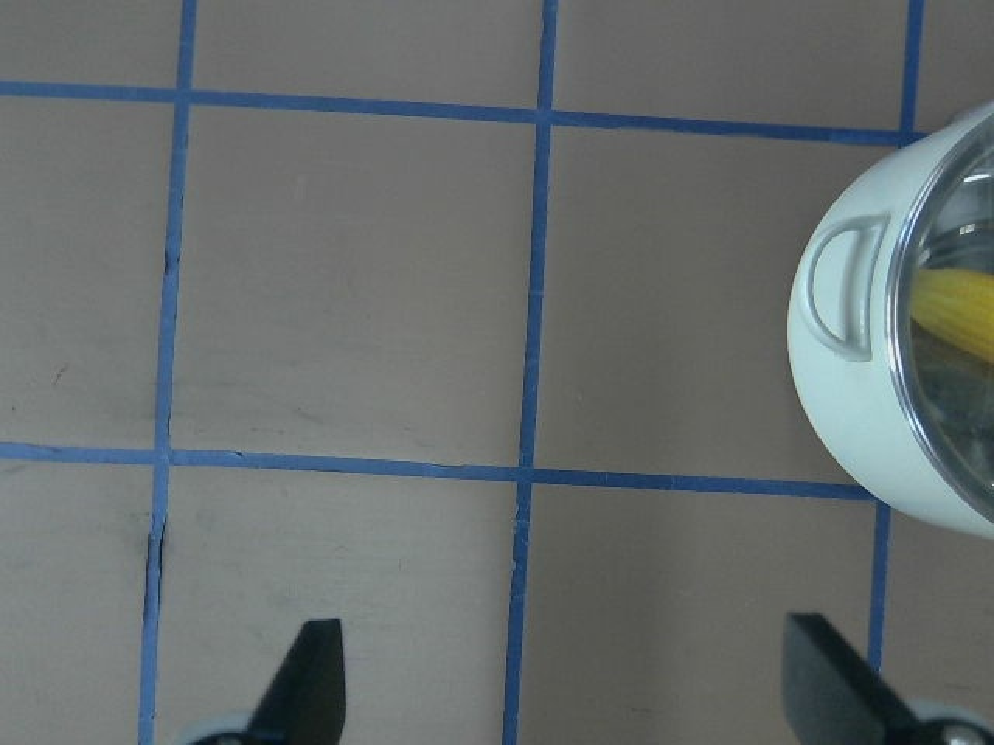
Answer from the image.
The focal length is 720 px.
[request] In the wrist camera image, what side-to-side and up-down translation aligns the tool tip with the corn, in cm?
[reply] 23.8 centimetres to the right, then 7.4 centimetres up
[request] depth of the corn
In cm, please.
[reply] 39.8 centimetres
